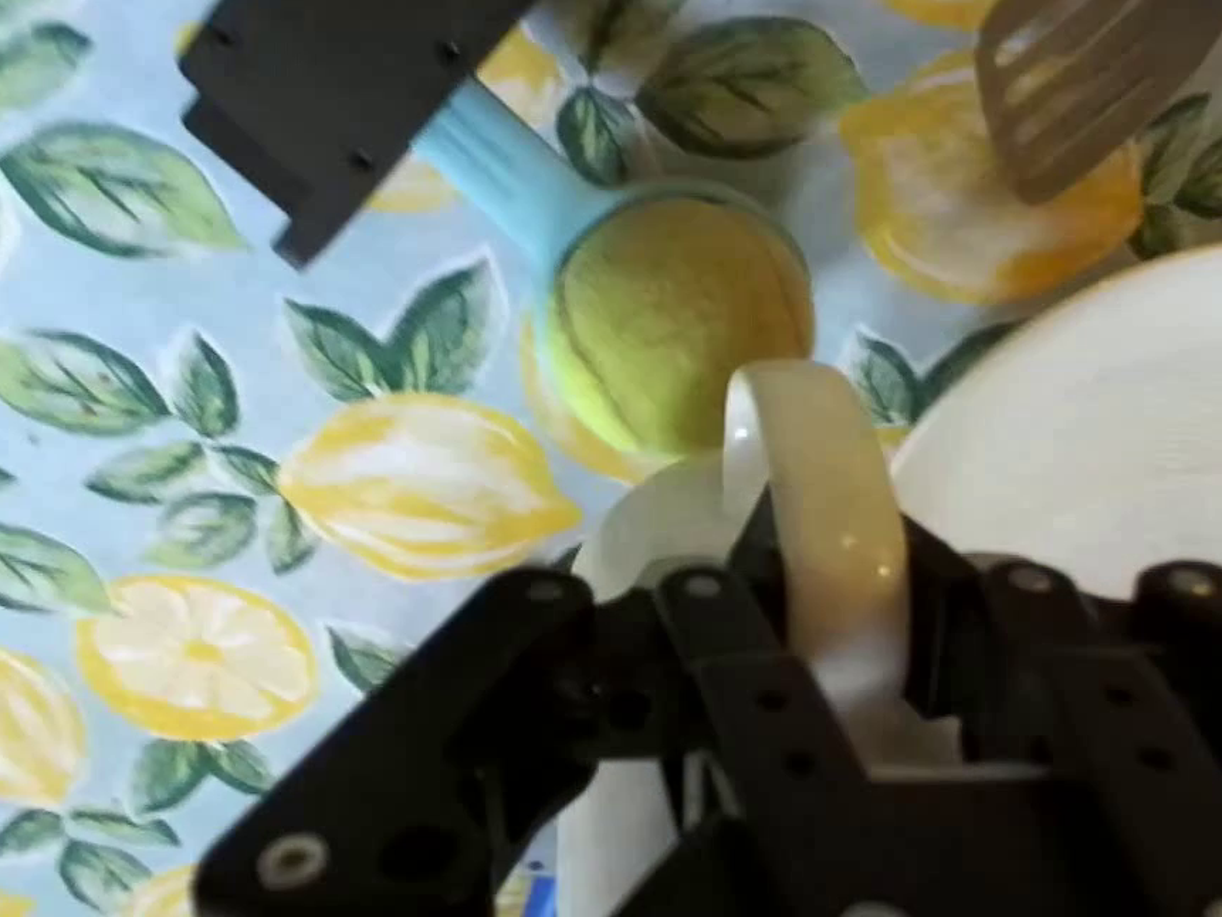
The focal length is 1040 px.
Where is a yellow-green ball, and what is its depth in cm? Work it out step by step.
Location: (681, 290)
Endpoints: (576, 414), (769, 224)
Size in the image = √((769 − 576)² + (414 − 224)²) = 271 px
Physical size ≈ 6.4 cm
Depth = focal length × physical size ÷ size in the image = 1040 × 6.4 ÷ 271 = 24.6 cm
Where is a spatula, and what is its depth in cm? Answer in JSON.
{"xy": [1104, 27], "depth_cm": 24.9}
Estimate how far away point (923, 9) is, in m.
0.267
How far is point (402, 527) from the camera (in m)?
0.335
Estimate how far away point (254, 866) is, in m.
0.084
